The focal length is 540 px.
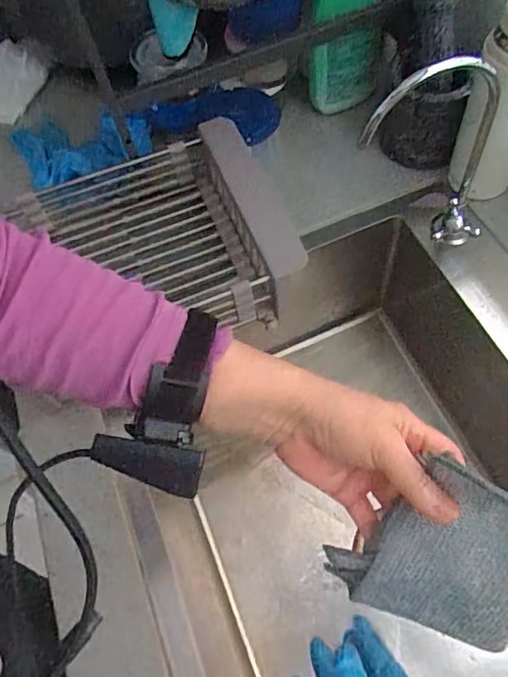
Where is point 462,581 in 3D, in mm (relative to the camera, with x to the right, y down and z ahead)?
(130, 150, 347)

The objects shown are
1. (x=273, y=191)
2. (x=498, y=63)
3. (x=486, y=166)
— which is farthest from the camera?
(x=273, y=191)

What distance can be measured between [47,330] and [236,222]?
1.045 feet

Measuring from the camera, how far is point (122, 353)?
12.69 inches

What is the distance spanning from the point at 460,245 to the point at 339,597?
16.27 inches

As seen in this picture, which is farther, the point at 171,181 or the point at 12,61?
the point at 12,61

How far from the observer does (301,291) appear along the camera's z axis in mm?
684

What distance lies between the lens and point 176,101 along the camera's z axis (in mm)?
617

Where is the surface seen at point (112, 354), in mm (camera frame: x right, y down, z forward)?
(-82, 9, 321)

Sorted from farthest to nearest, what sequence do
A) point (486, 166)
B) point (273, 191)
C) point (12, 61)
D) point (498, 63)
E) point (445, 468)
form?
1. point (12, 61)
2. point (273, 191)
3. point (486, 166)
4. point (498, 63)
5. point (445, 468)

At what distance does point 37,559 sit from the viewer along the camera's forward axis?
48.0 cm

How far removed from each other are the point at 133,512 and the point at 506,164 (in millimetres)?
509

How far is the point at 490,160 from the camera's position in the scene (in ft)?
1.819

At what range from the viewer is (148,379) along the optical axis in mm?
327

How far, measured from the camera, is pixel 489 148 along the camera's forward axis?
21.20 inches

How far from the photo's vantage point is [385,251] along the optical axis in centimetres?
63.9

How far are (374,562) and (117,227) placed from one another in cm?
43.3

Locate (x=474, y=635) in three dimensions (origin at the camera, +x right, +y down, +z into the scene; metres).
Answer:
(0.145, 0.193, 0.368)

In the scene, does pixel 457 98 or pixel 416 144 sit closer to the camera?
pixel 457 98

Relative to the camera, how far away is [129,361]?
323 millimetres

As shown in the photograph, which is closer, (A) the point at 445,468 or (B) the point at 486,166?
(A) the point at 445,468

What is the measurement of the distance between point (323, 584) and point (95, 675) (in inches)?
11.04

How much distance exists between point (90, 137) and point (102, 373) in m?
0.454
